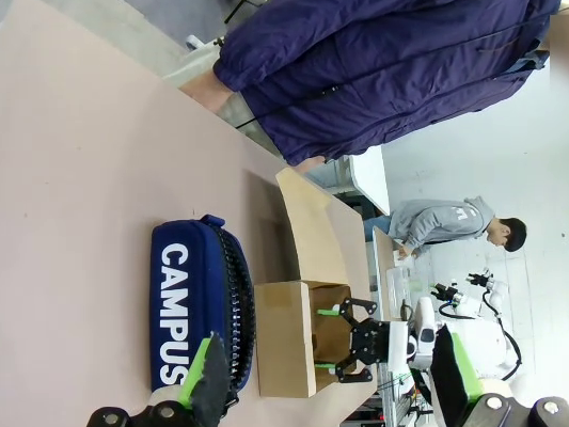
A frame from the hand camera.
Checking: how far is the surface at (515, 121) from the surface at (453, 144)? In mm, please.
Around 643 mm.
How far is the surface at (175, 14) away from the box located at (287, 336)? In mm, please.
Around 1905 mm.
